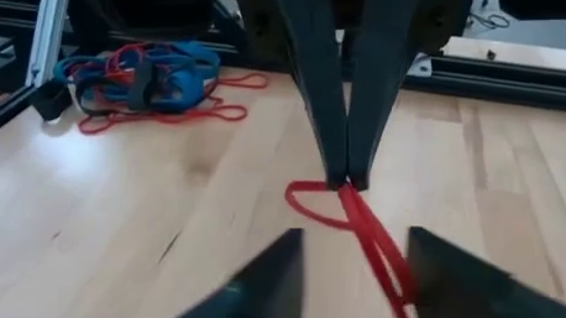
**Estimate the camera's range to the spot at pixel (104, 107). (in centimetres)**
It's 44.9 cm away.

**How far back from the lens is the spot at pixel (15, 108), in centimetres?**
Depth: 45.2 cm.

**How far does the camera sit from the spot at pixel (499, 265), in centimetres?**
Estimated at 28.9 cm.

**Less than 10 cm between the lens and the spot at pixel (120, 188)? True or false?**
False

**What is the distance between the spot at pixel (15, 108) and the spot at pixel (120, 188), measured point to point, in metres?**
It's about 0.193 m.

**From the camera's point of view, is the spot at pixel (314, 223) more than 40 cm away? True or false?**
False

